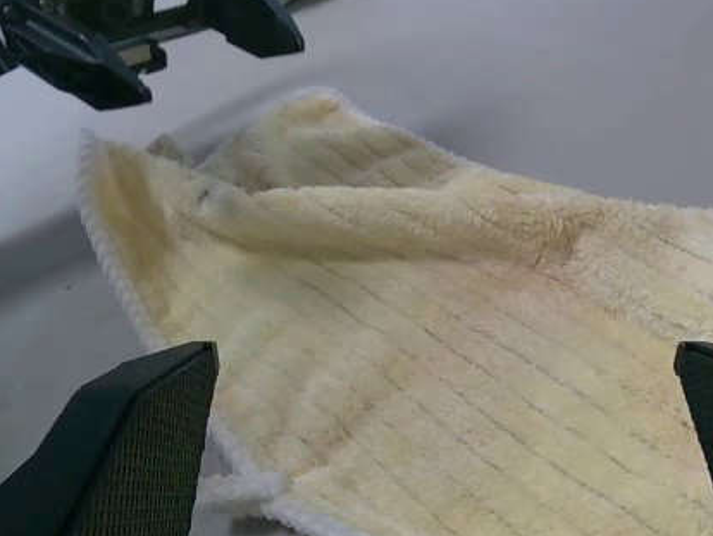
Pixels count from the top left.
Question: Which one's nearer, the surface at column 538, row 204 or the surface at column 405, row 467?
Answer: surface at column 405, row 467

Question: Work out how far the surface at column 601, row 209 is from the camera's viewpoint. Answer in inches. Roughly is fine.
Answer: 10

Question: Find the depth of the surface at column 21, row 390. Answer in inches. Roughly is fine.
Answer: 12

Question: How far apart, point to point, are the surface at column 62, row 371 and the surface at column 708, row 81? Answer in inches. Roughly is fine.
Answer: 12

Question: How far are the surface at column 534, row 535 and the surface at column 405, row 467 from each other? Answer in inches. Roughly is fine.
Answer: 2

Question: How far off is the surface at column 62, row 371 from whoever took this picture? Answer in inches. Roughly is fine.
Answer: 12

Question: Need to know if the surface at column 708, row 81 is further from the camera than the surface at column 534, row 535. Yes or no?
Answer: yes

